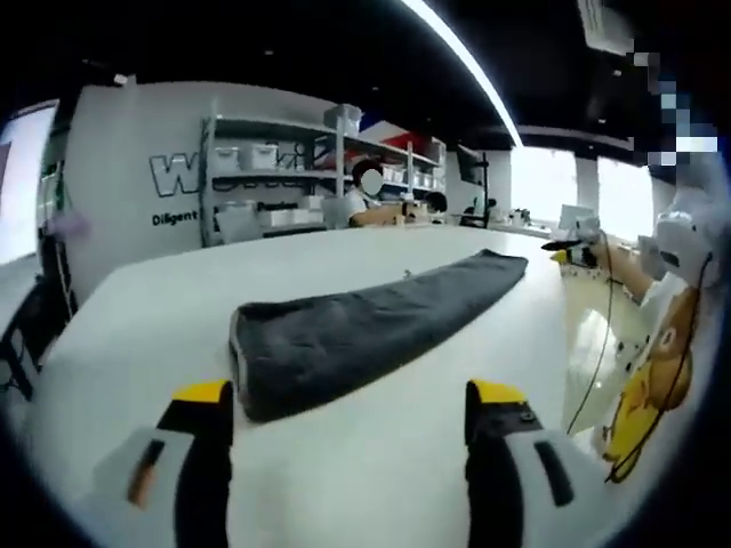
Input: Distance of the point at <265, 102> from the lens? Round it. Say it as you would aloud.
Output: two hundred twenty-six centimetres
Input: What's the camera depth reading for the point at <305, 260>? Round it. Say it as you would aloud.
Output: sixty-one centimetres
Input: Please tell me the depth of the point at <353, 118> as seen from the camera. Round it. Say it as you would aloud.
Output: two hundred sixty-six centimetres
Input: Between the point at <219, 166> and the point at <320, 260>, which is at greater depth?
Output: the point at <219, 166>
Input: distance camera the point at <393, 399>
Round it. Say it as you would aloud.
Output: eighteen centimetres
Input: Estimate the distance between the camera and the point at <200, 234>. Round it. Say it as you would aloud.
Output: two hundred twelve centimetres
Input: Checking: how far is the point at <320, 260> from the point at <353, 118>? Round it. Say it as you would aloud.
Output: two hundred eighty-five centimetres
